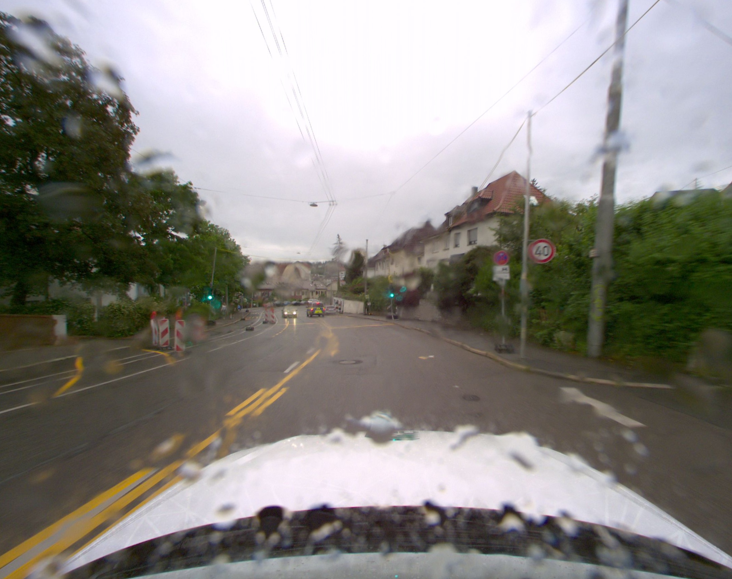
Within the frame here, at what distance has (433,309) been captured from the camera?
24471 millimetres

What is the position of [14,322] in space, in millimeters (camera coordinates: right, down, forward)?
(-13506, 1286, 13562)

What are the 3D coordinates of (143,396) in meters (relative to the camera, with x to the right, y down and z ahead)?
(-3.90, 1.86, 5.96)

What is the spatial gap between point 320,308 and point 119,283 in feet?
86.8

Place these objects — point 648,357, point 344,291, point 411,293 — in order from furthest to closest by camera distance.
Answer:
point 344,291
point 411,293
point 648,357

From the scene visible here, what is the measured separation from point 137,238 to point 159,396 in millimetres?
22638

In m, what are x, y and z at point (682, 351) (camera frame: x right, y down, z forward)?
(6.13, 1.18, 5.91)

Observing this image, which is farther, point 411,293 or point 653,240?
point 411,293

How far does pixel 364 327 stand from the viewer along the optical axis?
22563mm

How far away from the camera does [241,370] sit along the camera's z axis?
8345 millimetres

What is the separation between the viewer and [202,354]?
1133 cm

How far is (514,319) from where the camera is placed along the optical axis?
13.1 m

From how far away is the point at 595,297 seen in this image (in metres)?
7.83

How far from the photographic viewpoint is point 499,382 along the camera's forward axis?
238 inches

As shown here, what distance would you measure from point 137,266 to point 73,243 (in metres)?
2.85

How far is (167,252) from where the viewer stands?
23231 mm

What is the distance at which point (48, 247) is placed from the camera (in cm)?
1643

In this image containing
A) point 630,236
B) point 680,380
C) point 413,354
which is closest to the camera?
point 680,380

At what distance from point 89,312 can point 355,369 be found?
15929mm

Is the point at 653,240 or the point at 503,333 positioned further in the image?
the point at 503,333

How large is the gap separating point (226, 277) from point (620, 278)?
3805 centimetres

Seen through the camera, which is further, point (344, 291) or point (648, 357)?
point (344, 291)

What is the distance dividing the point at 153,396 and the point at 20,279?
19.4m
